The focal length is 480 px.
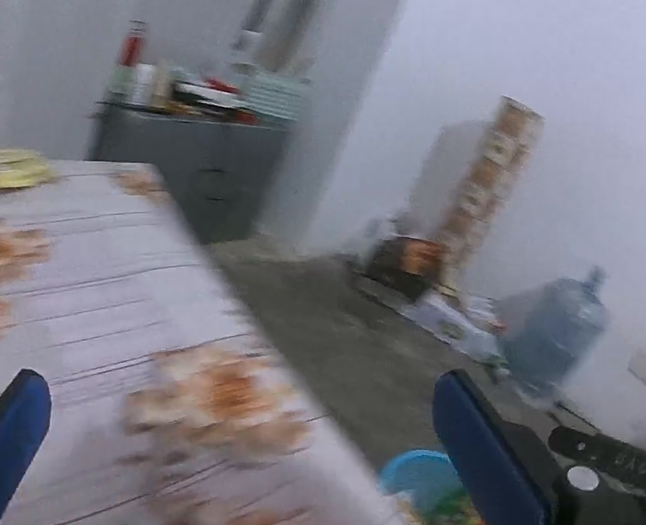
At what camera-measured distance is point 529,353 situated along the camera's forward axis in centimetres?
150.3

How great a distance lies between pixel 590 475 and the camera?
0.073 meters

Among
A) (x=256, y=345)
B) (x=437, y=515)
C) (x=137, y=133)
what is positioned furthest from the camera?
(x=137, y=133)

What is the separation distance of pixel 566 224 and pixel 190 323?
1.567 meters

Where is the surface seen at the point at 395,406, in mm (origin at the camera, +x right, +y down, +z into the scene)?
(196, 370, 1188)

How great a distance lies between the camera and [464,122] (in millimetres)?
1793

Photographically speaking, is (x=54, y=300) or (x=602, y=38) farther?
(x=602, y=38)

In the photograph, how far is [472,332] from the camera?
1.537 metres

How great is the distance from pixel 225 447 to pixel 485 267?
5.360 ft

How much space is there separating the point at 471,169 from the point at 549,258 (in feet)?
1.453

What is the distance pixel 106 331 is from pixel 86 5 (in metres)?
0.888

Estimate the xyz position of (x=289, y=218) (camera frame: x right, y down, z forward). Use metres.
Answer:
(-0.113, -0.147, 1.606)

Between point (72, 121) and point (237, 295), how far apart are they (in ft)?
2.094

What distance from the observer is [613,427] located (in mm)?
1503

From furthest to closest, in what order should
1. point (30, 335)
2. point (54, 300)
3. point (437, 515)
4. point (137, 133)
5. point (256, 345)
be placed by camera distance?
point (137, 133)
point (437, 515)
point (256, 345)
point (54, 300)
point (30, 335)

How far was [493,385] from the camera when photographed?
1.474 meters

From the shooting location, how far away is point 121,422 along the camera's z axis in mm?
277

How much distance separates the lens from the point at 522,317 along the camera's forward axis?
5.486 ft

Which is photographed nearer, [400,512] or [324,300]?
[400,512]

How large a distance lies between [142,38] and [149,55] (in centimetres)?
6.4

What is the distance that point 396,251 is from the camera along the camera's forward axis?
1.554 meters

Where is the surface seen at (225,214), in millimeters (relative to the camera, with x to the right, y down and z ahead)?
(-291, -146, 1412)

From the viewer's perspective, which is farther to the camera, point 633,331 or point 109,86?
point 633,331
